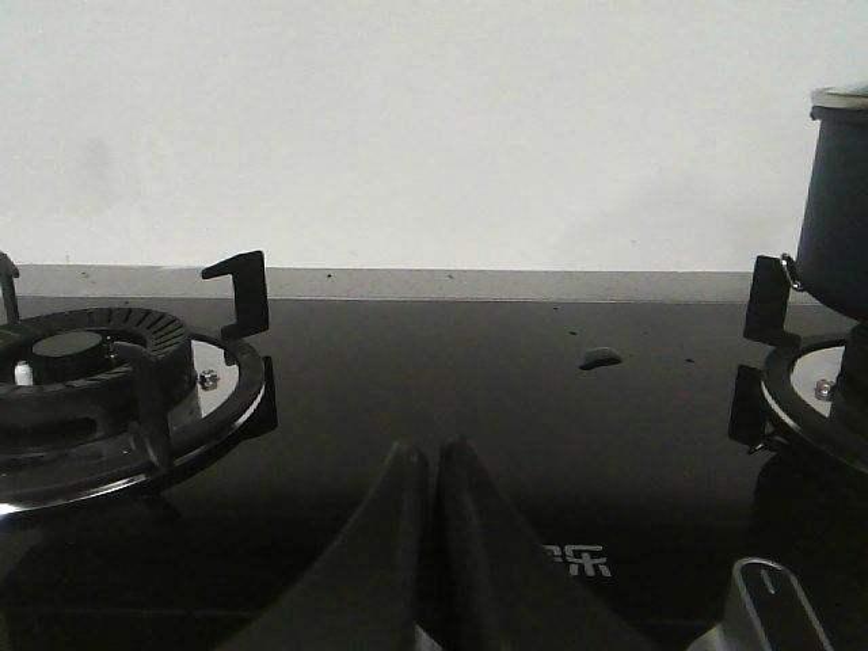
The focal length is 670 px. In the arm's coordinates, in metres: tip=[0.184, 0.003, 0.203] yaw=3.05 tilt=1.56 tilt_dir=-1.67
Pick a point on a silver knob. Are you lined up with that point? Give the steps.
Silver knob: pixel (773, 608)
Spot straight below the gripper: below the picture
Offset right in the picture ≈ 0.080 m
Offset up in the picture ≈ 0.023 m
Picture right, in the arm's axes = (cos(yaw), sin(yaw)) = (cos(3.05), sin(3.05)) = (-0.996, 0.091)
Picture up, in the arm's axes = (-sin(yaw), cos(yaw)) = (-0.091, -0.996)
Move = offset right · picture right + offset up · picture up = 0.080 · (-0.996, 0.091) + 0.023 · (-0.091, -0.996) = (-0.082, -0.016) m
New position = tip + move = (0.184, 0.003) + (-0.082, -0.016) = (0.102, -0.013) m
Length of the move = √((-0.082)² + (-0.016)²) = 0.084 m
Lined up (within 0.02 m)? 0.084 ≥ 0.02, so no
